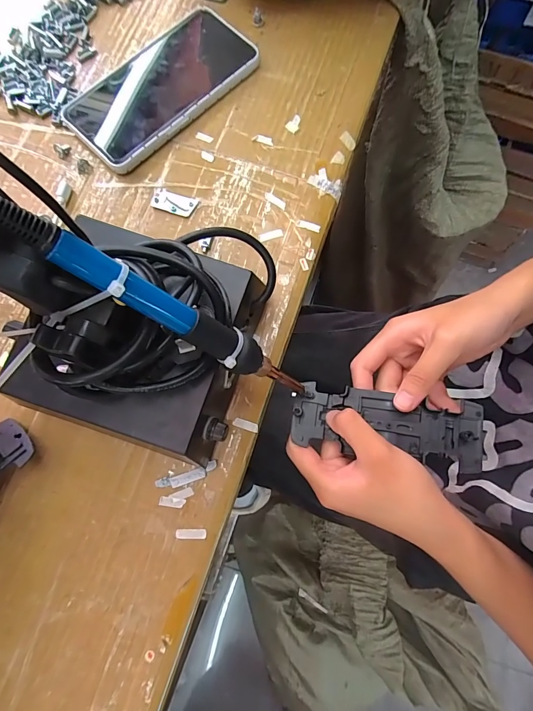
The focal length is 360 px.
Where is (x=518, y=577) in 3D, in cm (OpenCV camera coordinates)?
(16.1, 14.2, 23.0)

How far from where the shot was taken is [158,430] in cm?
21.1

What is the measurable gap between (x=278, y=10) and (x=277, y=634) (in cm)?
103.6

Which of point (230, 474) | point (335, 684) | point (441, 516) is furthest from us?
point (335, 684)

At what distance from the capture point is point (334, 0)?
331mm

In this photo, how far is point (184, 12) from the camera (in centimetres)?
33.0

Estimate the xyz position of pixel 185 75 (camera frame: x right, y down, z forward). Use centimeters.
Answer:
(-7.1, -24.5, 31.5)

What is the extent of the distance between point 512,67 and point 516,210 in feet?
1.114

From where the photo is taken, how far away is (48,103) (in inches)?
12.24

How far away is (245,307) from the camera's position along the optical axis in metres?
0.248

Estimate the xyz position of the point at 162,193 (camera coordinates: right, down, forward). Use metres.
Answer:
(-0.085, -0.133, 0.294)

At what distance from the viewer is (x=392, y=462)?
229 mm

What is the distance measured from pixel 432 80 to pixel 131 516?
517 millimetres

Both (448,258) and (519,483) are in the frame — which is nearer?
(519,483)

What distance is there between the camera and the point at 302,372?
48.5 centimetres

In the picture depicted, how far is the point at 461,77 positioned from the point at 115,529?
2.412 feet

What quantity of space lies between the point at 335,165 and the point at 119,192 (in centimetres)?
18.3

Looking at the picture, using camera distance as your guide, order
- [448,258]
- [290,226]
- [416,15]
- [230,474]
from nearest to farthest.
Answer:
[230,474]
[290,226]
[416,15]
[448,258]

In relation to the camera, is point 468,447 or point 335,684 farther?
point 335,684

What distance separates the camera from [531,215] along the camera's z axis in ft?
2.979

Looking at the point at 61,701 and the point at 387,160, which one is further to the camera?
the point at 387,160

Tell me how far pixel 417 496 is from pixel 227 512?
127 millimetres

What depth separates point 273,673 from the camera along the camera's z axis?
0.816m
